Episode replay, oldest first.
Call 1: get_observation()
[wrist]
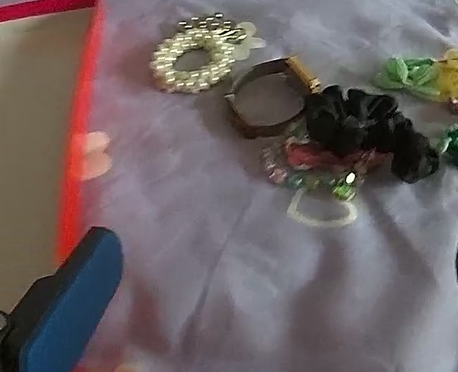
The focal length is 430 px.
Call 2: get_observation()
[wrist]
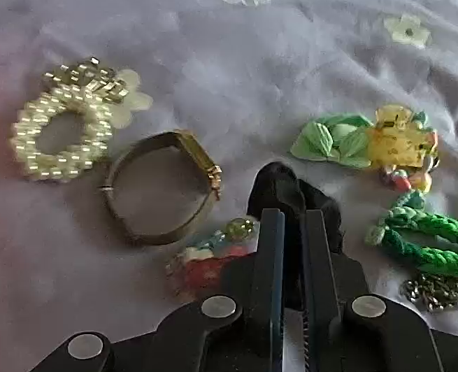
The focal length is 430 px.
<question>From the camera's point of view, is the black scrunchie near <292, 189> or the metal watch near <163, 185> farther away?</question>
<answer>The metal watch.</answer>
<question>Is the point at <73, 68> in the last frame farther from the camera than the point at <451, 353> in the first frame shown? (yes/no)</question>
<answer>Yes.</answer>
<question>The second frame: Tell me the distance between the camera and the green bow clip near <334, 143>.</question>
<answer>240 mm.</answer>
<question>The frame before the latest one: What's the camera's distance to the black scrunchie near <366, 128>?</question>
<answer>232 mm.</answer>
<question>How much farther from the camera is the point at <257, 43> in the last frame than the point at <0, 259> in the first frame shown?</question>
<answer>71 mm.</answer>
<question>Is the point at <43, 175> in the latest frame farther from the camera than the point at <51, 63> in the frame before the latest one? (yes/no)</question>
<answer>No.</answer>
